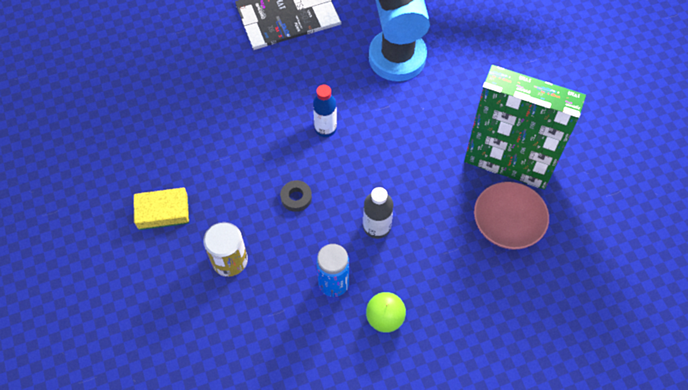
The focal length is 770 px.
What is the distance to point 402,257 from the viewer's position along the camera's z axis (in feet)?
5.232

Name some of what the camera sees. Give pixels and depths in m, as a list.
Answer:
- box (522, 126): 1.509 m
- bowl (511, 215): 1.635 m

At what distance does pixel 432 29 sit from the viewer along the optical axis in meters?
1.879

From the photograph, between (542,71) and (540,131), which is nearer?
(540,131)

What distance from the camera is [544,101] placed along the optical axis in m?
1.436

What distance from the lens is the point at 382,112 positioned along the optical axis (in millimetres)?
1765

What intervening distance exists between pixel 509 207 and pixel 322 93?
1.534 ft

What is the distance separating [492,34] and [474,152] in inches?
14.93

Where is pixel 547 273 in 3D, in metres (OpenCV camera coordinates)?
(0.418, 0.161, 1.577)

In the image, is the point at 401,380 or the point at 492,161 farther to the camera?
the point at 492,161

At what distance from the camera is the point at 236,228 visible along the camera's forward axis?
1508 mm

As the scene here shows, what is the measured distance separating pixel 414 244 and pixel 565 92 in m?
0.433

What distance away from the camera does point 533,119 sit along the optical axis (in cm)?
147.5

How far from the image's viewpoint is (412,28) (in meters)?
1.660

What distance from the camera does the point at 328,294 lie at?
1.542 metres

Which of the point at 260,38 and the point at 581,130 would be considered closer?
the point at 581,130

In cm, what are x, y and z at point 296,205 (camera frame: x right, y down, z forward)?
(-10.1, 2.2, 163.3)

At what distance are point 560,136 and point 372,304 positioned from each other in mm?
487
